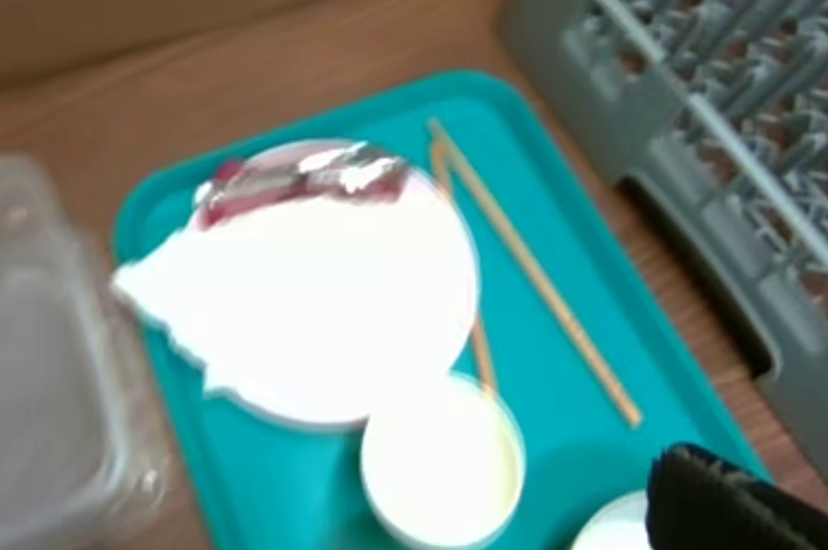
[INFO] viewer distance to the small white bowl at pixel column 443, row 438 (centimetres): 35
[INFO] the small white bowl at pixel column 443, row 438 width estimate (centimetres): 8
